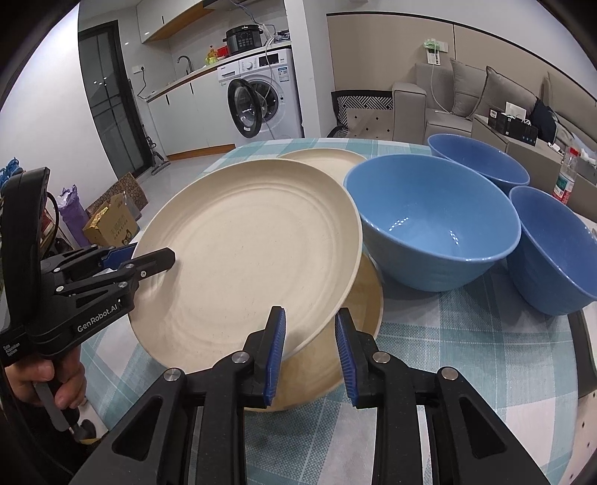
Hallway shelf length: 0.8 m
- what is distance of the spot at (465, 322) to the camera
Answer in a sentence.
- That's 17.2cm.
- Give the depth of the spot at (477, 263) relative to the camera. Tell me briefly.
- About 11.7cm from the camera.
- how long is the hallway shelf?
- The hallway shelf is 0.8 m long.
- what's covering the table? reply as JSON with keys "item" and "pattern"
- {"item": "tablecloth", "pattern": "checked"}
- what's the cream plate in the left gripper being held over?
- another plate on the table
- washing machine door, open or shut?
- open
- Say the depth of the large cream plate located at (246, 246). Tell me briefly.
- Estimated at 18.0cm.
